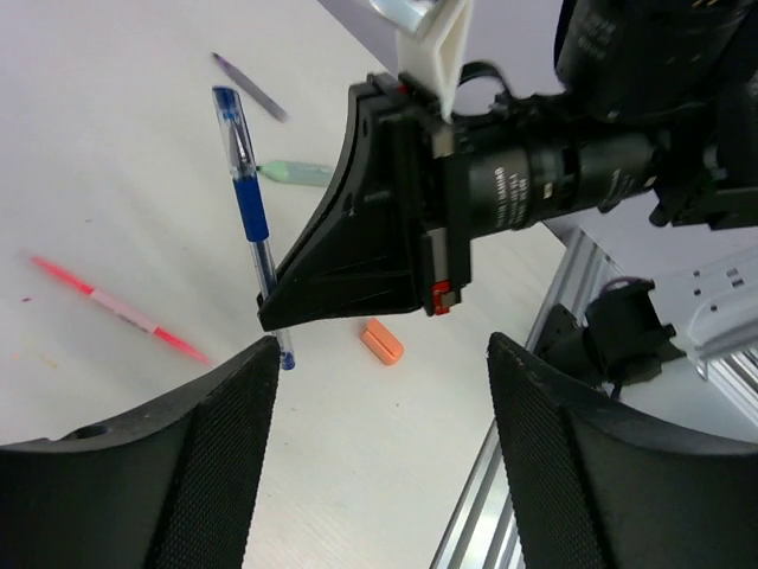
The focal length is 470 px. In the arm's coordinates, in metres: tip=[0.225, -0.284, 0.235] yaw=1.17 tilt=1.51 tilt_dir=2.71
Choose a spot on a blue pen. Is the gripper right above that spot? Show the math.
Blue pen: pixel (232, 123)
Spot straight below the gripper: (219, 485)
Gap right in the image ≈ -0.062 m (as if seen from straight overhead; perspective puts the point's pixel right of the landing spot)
Gap up in the image ≈ 0.087 m
Image right, in the arm's axes = (cos(yaw), sin(yaw)) = (cos(1.17), sin(1.17)) = (0.390, 0.921)
Image up, in the arm's axes = (-sin(yaw), cos(yaw)) = (-0.921, 0.390)
Move = gap right * image right + gap up * image up = -0.062 * (0.390, 0.921) + 0.087 * (-0.921, 0.390) = (-0.104, -0.023) m
Target = tip + move = (0.225, -0.284) + (-0.104, -0.023) = (0.121, -0.307) m
Length of the move = sqrt((-0.104)^2 + (-0.023)^2) = 0.107 m
Lined up (within 0.02 m)? 0.107 >= 0.02, so no
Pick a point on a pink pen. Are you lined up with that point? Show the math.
Pink pen: pixel (103, 299)
Spot straight below the gripper: (219, 485)
Gap right in the image ≈ -0.106 m
Gap up in the image ≈ 0.109 m
Image right, in the arm's axes = (cos(yaw), sin(yaw)) = (cos(1.17), sin(1.17)) = (0.390, 0.921)
Image up, in the arm's axes = (-sin(yaw), cos(yaw)) = (-0.921, 0.390)
Move = gap right * image right + gap up * image up = -0.106 * (0.390, 0.921) + 0.109 * (-0.921, 0.390) = (-0.142, -0.055) m
Target = tip + move = (0.225, -0.284) + (-0.142, -0.055) = (0.083, -0.339) m
Length of the move = sqrt((-0.142)^2 + (-0.055)^2) = 0.152 m
Lined up (within 0.02 m)? 0.152 >= 0.02, so no
